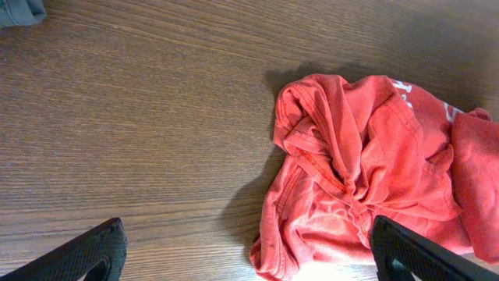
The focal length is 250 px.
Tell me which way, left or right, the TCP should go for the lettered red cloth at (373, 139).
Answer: right
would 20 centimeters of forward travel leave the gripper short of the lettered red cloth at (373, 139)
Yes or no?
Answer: no
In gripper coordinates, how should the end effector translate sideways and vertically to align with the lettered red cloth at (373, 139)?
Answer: right 12.6 centimeters, then down 3.9 centimeters
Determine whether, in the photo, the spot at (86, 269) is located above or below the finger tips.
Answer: below
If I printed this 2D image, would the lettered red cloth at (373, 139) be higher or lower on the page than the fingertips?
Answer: higher
